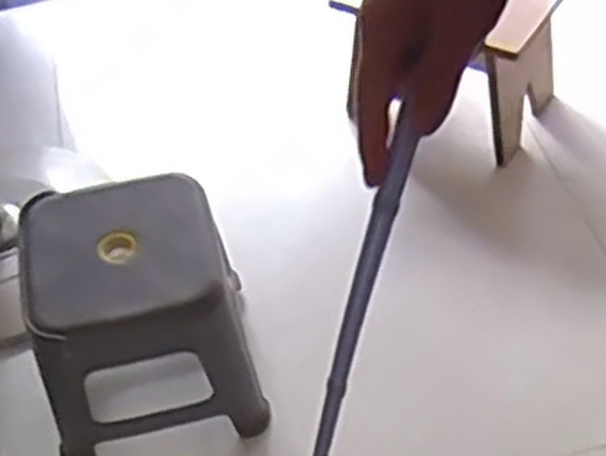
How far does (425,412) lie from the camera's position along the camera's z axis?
4.833 ft

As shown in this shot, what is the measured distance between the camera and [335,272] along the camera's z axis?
5.758ft

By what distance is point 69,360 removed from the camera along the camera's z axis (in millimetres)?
1087

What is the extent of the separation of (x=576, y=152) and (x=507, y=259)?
215mm

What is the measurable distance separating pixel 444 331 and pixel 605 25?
56.8 centimetres

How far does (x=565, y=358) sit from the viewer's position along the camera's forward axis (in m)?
1.519

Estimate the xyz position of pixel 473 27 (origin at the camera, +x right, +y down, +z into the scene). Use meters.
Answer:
(0.082, -0.097, 0.470)

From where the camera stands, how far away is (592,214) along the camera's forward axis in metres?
1.584

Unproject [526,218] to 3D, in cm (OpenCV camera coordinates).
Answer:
(35.9, -1.5, 156.0)

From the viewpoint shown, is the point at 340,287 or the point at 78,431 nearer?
the point at 78,431

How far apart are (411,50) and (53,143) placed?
150.2 cm

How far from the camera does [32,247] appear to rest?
1.126 metres

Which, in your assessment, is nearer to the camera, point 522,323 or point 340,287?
point 522,323

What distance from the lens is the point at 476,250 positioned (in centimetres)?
153.4

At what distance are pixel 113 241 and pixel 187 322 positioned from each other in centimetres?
13.9

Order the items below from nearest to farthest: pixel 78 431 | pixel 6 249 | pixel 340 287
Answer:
pixel 78 431
pixel 6 249
pixel 340 287

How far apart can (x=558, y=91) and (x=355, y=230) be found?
43.1 cm

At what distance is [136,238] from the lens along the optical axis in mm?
1157

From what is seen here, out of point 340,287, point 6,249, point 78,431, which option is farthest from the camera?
point 340,287

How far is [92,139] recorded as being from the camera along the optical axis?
185.8 cm

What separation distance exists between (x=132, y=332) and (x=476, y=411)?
0.629 metres

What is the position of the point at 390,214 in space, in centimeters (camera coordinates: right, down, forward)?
(4.7, -0.7, 51.7)
